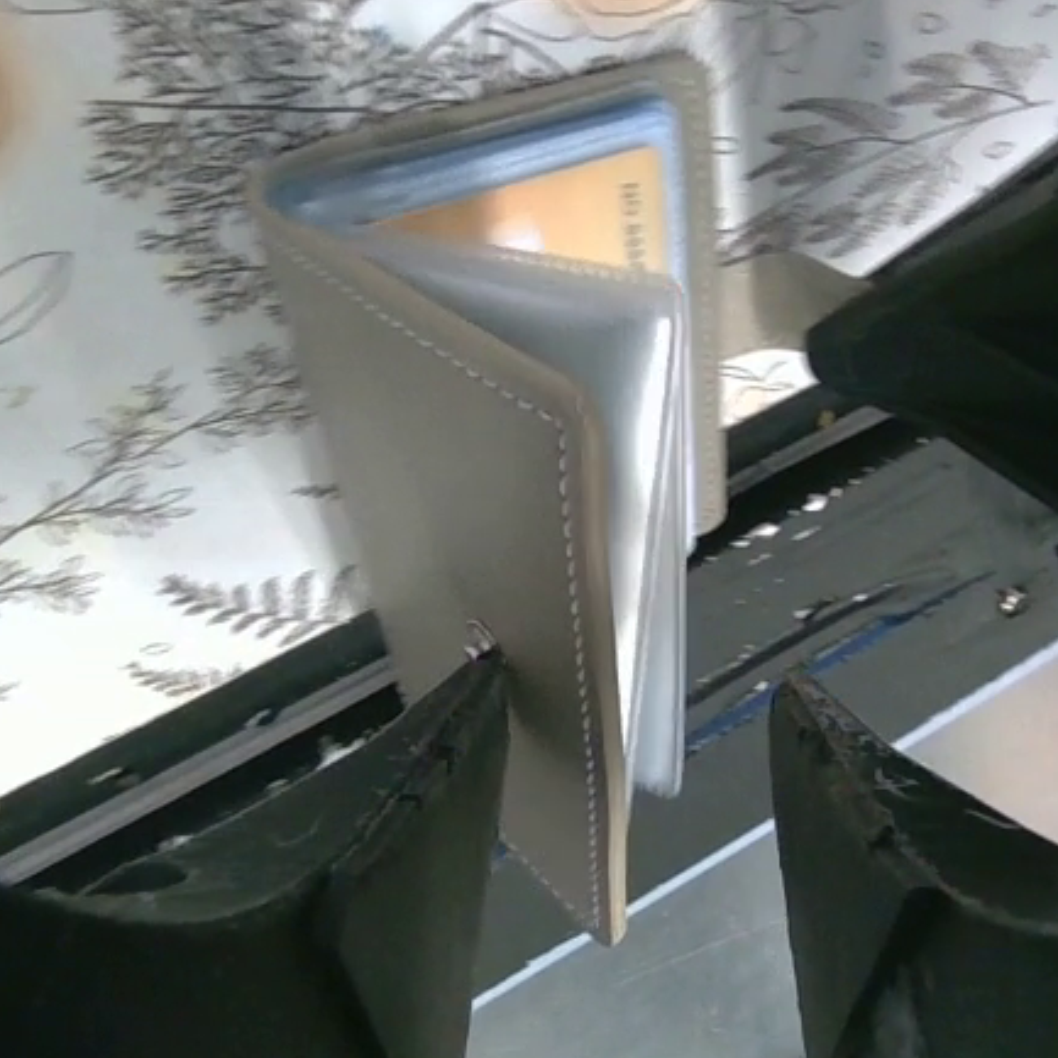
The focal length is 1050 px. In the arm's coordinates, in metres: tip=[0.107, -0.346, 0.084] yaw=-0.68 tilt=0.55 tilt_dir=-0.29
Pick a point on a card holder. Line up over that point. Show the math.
Card holder: pixel (524, 441)
Spot straight below the gripper: (447, 437)
Offset right in the image ≈ -0.013 m (as if seen from straight overhead; perspective puts the point's pixel right of the landing spot)
Offset up in the image ≈ 0.043 m
Image right, in the arm's axes = (cos(yaw), sin(yaw)) = (cos(-0.68), sin(-0.68)) = (0.778, -0.629)
Image up, in the arm's axes = (-sin(yaw), cos(yaw)) = (0.629, 0.778)
Move = offset right × image right + offset up × image up = -0.013 × (0.778, -0.629) + 0.043 × (0.629, 0.778) = (0.017, 0.042) m
Goal = tip + move = (0.107, -0.346) + (0.017, 0.042) = (0.124, -0.304) m
Length of the move = √(0.017² + 0.042²) = 0.045 m
Lined up before moving (within 0.02 m)? 0.045 ≥ 0.02, so no
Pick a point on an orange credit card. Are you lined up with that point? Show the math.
Orange credit card: pixel (580, 213)
Spot straight below the gripper: (447, 437)
Offset right in the image ≈ 0.025 m
Offset up in the image ≈ 0.042 m
Image right, in the arm's axes = (cos(yaw), sin(yaw)) = (cos(-0.68), sin(-0.68)) = (0.778, -0.629)
Image up, in the arm's axes = (-sin(yaw), cos(yaw)) = (0.629, 0.778)
Move = offset right × image right + offset up × image up = 0.025 × (0.778, -0.629) + 0.042 × (0.629, 0.778) = (0.046, 0.017) m
Goal = tip + move = (0.107, -0.346) + (0.046, 0.017) = (0.153, -0.329) m
Length of the move = √(0.046² + 0.017²) = 0.049 m
Lined up (within 0.02 m)? 0.049 ≥ 0.02, so no
